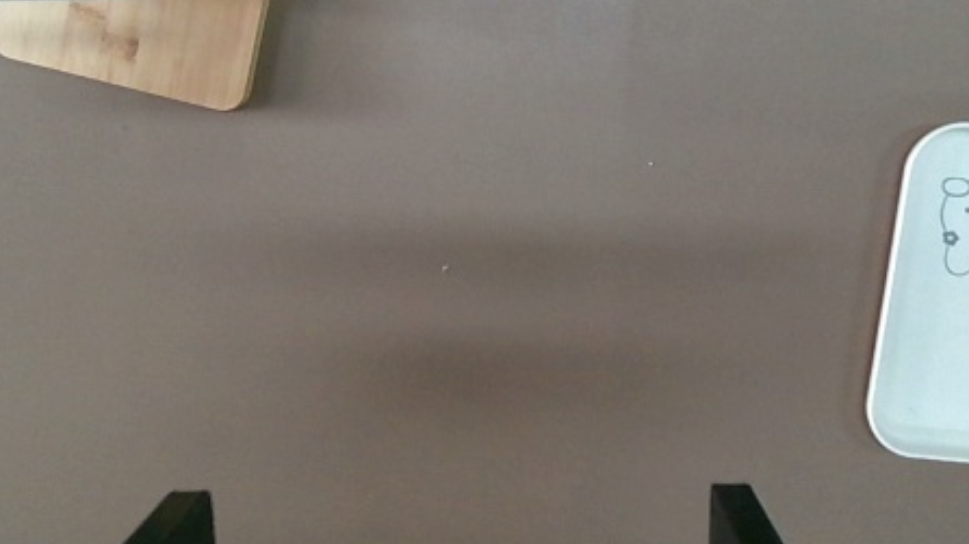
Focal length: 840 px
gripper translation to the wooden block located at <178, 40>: left by 20.0 centimetres, up by 12.3 centimetres, forward by 36.2 centimetres
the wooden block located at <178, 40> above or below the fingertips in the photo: above
